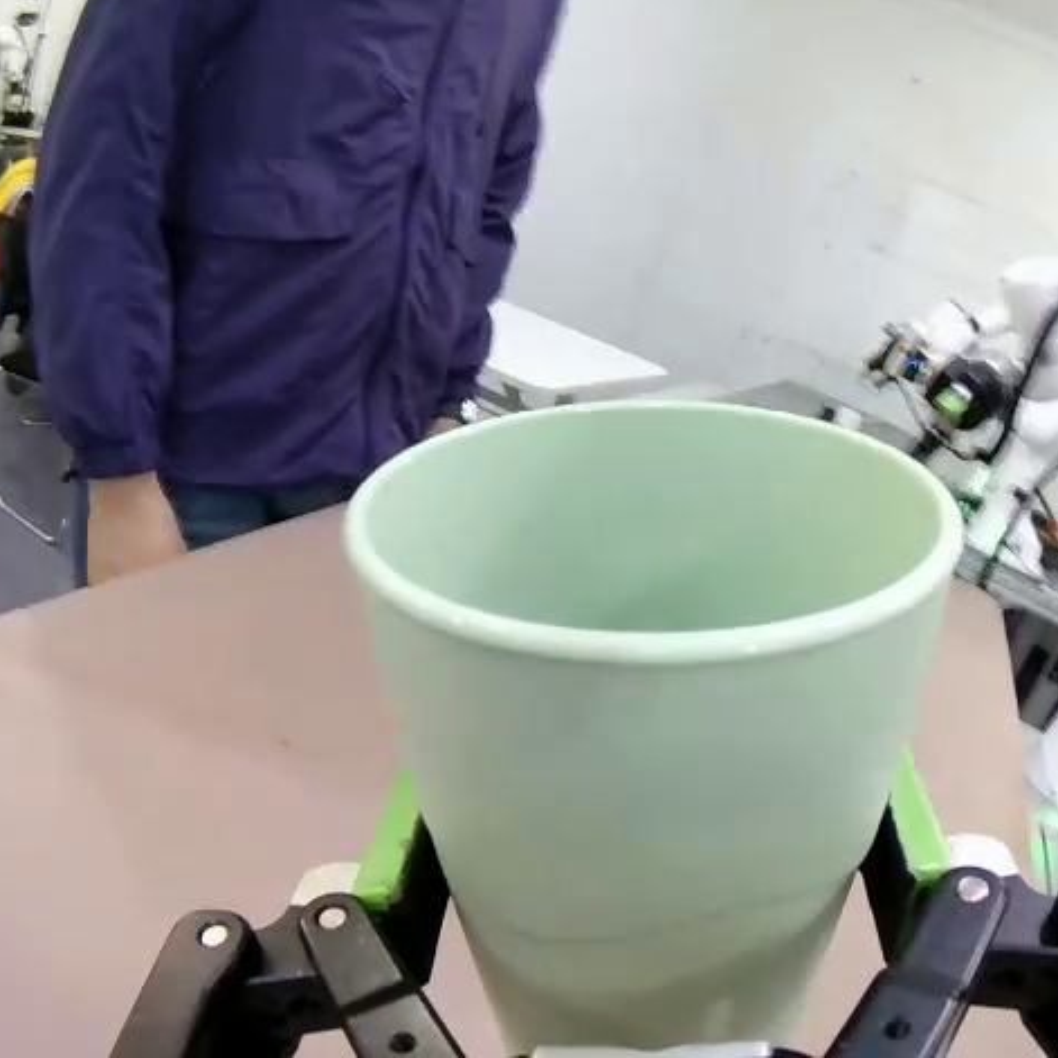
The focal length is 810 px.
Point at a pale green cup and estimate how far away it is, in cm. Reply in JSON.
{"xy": [708, 812], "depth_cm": 8.4}
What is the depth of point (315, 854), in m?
0.328
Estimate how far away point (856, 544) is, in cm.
12.1
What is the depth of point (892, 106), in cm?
282.6
